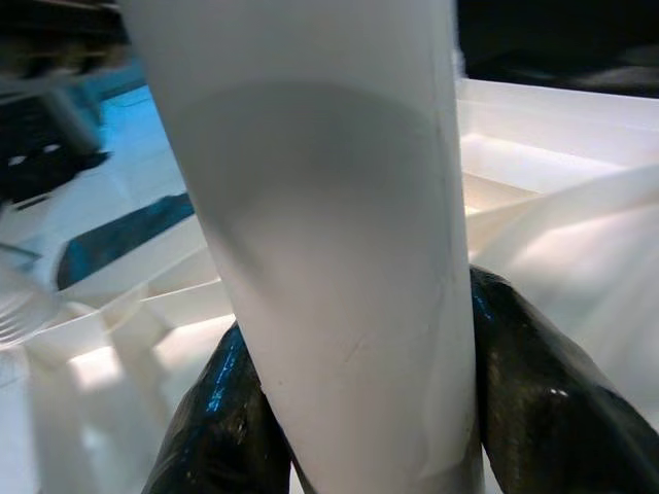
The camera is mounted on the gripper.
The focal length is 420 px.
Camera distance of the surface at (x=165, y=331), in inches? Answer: 10.8 in, roughly.
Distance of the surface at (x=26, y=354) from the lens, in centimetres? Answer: Around 25.3 cm.
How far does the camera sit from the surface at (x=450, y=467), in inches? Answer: 2.5 in from the camera.
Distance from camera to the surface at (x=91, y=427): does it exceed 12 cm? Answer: Yep.
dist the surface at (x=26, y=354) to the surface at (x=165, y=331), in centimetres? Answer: It's about 8.0 cm.
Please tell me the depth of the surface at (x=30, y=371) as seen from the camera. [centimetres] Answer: The surface at (x=30, y=371) sits about 24.6 cm away.
